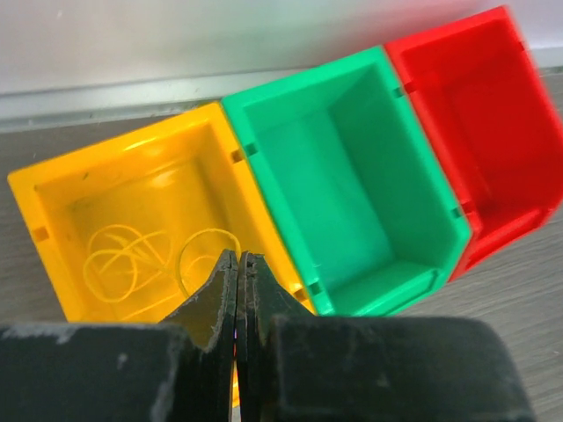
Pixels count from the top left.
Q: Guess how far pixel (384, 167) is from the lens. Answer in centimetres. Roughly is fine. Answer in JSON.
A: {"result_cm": 29}
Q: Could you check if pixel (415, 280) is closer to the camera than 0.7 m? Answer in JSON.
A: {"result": true}
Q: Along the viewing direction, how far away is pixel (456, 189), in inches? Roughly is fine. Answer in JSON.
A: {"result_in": 10}
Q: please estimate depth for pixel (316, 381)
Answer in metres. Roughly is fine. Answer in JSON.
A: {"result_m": 0.03}
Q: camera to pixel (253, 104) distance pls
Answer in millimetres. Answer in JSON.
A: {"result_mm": 228}
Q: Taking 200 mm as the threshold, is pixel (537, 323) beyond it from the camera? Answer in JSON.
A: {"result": true}
